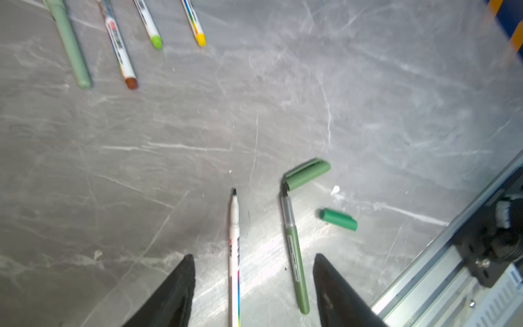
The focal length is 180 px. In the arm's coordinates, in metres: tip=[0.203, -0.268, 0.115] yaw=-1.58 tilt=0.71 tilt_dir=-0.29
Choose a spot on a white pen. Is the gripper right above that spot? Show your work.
White pen: pixel (234, 255)
Where the gripper would land: (235, 235)
Error right in the image ≈ 0.000 m
Error up in the image ≈ -0.017 m
Image right, in the arm's axes = (cos(yaw), sin(yaw)) = (cos(-1.58), sin(-1.58)) = (-0.009, -1.000)
Image up, in the arm's axes = (-sin(yaw), cos(yaw)) = (1.000, -0.009)
Move = error right · image right + error up · image up = 0.000 · (-0.009, -1.000) + (-0.017) · (1.000, -0.009) = (-0.017, 0.000) m
New position = tip + move = (0.203, -0.268) + (-0.017, 0.000) = (0.186, -0.268) m
Length of the move = √((-0.017)² + 0.000²) = 0.017 m
Lined up (within 0.02 m)? 0.017 < 0.02, so yes
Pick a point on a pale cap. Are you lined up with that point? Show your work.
Pale cap: pixel (307, 173)
Where the gripper would land: (235, 235)
Error right in the image ≈ 0.078 m
Error up in the image ≈ 0.059 m
Image right, in the arm's axes = (cos(yaw), sin(yaw)) = (cos(-1.58), sin(-1.58)) = (-0.009, -1.000)
Image up, in the arm's axes = (-sin(yaw), cos(yaw)) = (1.000, -0.009)
Move = error right · image right + error up · image up = 0.078 · (-0.009, -1.000) + 0.059 · (1.000, -0.009) = (0.058, -0.079) m
New position = tip + move = (0.203, -0.268) + (0.058, -0.079) = (0.261, -0.347) m
Length of the move = √(0.058² + (-0.079)²) = 0.098 m
Lined up (within 0.02 m)? 0.098 ≥ 0.02, so no
